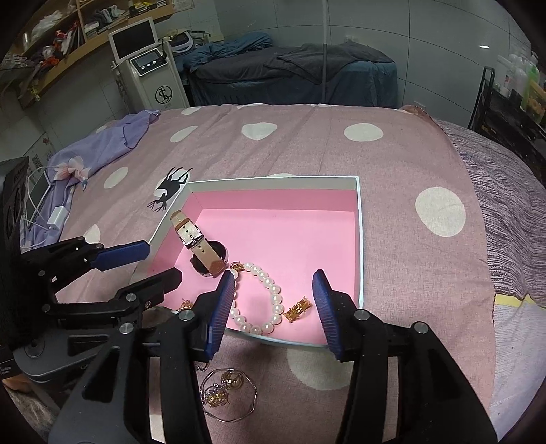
The point at x=302, y=393 — depth, in cm?
11.8 centimetres
From where this photo was taken, how far away is the lilac pillow at x=102, y=150, in cm?
43.6 centimetres
Order the dark massage bed at x=293, y=72 and the beige strap at x=205, y=253 by distance to the camera: which is closest?
the beige strap
How far into the scene is the point at x=349, y=180, counting from the camera, in cm?
18.7 centimetres
does the camera sit more than 90 centimetres from the point at x=143, y=113
no
Range to the point at x=185, y=344, in cm?
6.0 centimetres
Is the point at x=335, y=262 less than 30 centimetres away from where the picture was taken?
yes
